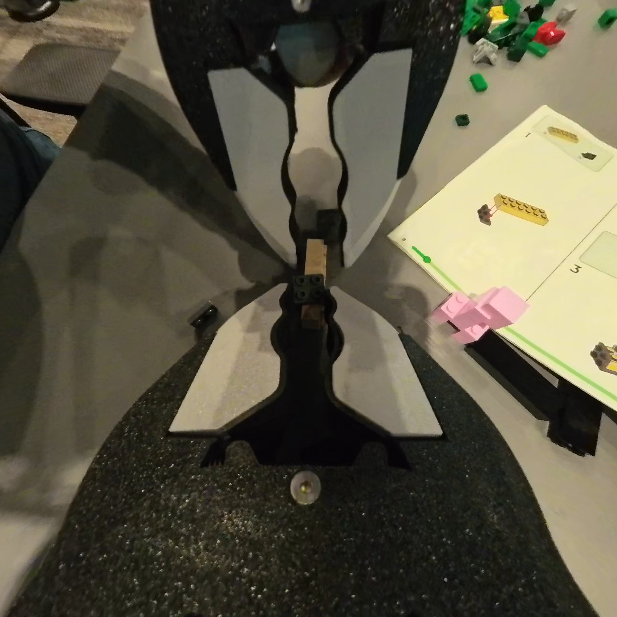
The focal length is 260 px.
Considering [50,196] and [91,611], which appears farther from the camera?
[50,196]

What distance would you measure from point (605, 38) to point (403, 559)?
41.1cm

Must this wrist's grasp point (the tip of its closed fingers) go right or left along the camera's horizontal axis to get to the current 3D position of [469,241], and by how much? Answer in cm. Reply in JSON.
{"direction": "right", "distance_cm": 10.2}

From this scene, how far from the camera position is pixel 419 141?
0.100 metres

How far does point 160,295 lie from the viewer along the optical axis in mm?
155

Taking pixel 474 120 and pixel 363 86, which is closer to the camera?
pixel 363 86

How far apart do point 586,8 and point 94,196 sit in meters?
0.452

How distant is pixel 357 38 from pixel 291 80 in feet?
0.108

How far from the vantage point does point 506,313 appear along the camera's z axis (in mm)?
112

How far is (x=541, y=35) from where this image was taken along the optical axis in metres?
0.219

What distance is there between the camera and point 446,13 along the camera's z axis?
3.02 inches

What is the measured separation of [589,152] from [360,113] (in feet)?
0.688

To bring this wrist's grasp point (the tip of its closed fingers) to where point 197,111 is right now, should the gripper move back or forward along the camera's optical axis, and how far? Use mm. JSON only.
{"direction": "back", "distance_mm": 48}

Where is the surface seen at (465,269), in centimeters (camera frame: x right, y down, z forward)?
(9.6, -2.4, 15.9)

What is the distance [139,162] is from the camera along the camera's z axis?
186 mm

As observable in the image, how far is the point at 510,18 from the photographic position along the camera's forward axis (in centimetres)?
21.6

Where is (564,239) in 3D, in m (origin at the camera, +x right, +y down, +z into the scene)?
(0.161, -0.044, 0.163)

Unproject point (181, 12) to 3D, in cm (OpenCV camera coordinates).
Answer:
(-3.8, -8.9, 7.8)

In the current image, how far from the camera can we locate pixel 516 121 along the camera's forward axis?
197mm

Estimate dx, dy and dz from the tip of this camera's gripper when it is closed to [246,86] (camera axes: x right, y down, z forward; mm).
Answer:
(-22, -67, -54)

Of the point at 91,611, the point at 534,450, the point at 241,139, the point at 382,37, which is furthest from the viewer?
the point at 534,450

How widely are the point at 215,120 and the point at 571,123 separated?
10.34 inches

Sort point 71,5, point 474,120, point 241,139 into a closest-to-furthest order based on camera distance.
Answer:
point 241,139 < point 474,120 < point 71,5

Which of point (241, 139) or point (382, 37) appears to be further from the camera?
point (241, 139)

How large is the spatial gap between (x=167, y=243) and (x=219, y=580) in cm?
17.0

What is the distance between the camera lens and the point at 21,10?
126.3 cm

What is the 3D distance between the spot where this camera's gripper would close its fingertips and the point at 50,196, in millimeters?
191
